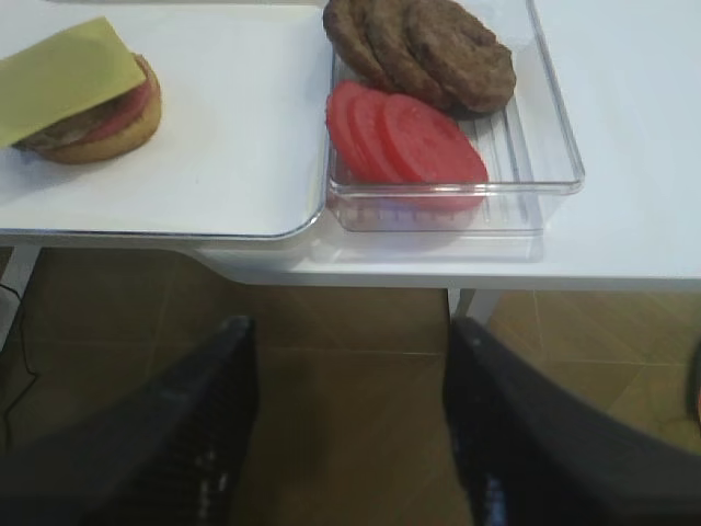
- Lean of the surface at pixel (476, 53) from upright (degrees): 56°
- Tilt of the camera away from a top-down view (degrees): 30°
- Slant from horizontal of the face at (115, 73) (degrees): 4°
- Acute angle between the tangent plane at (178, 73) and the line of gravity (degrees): 90°
